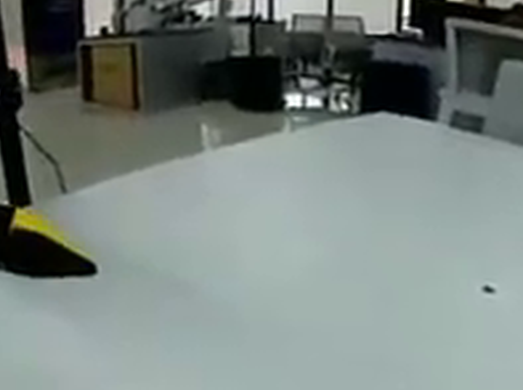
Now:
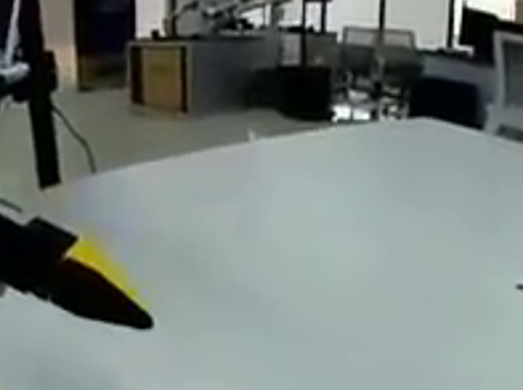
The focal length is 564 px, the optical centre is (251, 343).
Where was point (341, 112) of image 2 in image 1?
[292, 100]
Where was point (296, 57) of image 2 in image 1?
[245, 47]
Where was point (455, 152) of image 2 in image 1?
[412, 147]
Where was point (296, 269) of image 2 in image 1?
[275, 284]
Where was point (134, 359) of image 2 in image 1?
[136, 385]
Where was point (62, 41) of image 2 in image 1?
[11, 43]
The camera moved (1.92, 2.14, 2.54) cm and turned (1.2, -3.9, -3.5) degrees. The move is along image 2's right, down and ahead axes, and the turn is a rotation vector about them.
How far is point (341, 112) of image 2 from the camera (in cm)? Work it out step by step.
Same point in image 1: (292, 100)
Lens distortion: too large to triangulate
Depth: about 424.5 cm
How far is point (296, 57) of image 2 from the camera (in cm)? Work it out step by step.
Same point in image 1: (245, 47)
Lens distortion: too large to triangulate
Depth: about 459.8 cm
